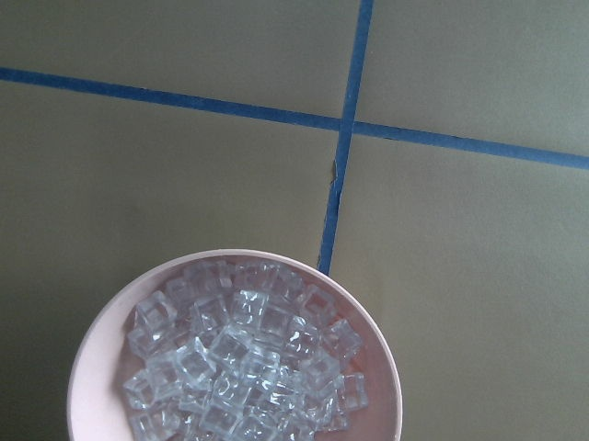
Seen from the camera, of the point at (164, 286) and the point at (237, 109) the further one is the point at (237, 109).
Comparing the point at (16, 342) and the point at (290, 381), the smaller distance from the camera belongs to the point at (290, 381).
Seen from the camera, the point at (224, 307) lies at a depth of 28.9cm.
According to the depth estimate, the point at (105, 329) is 26.6cm from the camera.
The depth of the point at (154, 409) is 29.8cm.
